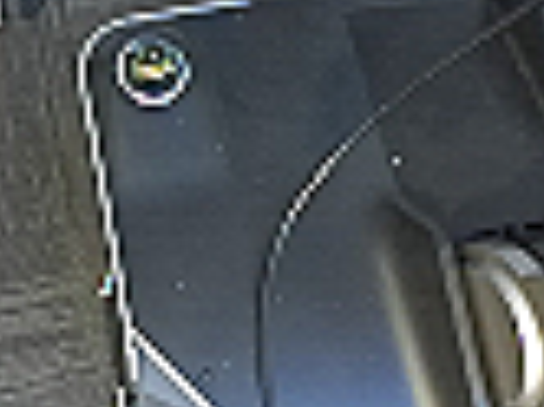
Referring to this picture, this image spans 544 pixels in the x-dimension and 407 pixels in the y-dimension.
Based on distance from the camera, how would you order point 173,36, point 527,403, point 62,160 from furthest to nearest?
1. point 62,160
2. point 173,36
3. point 527,403

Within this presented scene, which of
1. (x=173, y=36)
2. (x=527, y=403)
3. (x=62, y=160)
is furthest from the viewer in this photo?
(x=62, y=160)

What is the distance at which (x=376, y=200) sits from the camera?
45.8 cm

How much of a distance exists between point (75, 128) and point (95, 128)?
29.0 cm

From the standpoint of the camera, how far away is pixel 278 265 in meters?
0.424

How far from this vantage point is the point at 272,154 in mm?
453

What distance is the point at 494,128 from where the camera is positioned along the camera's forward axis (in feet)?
1.780

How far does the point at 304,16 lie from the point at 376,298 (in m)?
0.241

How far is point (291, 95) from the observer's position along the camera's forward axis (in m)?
0.475

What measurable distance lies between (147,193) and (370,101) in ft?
0.644

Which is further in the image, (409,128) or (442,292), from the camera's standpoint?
(409,128)

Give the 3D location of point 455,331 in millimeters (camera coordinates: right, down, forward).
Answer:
(123, 87, 399)

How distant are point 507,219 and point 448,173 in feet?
0.203

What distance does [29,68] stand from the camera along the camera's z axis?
69.8 cm

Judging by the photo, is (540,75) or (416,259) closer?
(416,259)

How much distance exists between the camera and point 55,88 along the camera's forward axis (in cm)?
70.2

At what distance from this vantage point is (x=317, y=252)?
433 mm

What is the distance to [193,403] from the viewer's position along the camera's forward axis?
0.388 meters

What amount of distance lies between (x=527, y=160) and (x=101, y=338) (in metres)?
0.475

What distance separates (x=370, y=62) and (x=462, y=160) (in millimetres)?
121

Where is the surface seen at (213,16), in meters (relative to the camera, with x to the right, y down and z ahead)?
(-0.048, -0.149, 0.483)

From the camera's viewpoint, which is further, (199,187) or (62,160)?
(62,160)

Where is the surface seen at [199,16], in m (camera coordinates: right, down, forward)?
(-0.058, -0.148, 0.480)
